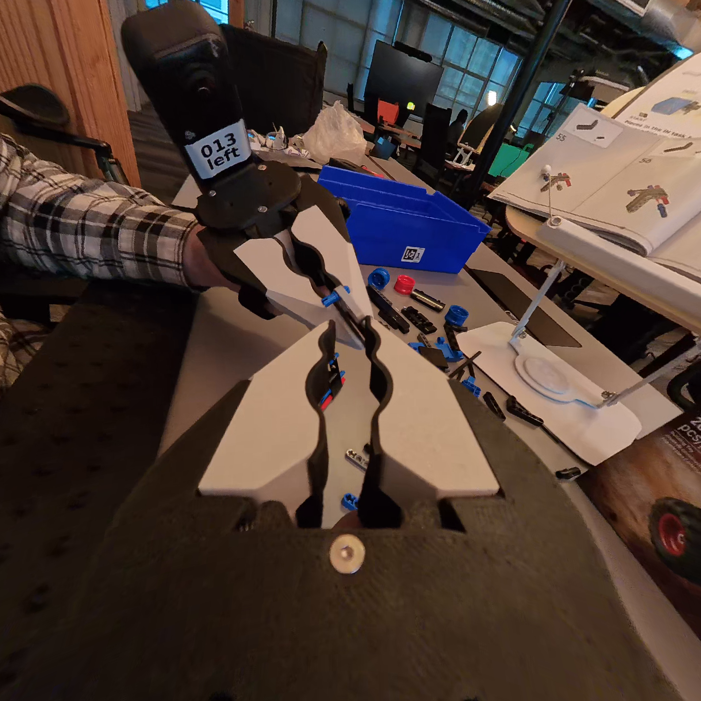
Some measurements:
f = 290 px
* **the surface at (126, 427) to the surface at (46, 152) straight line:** 591 millimeters.
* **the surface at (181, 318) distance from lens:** 296 millimeters.
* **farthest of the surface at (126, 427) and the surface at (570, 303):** The surface at (570, 303).
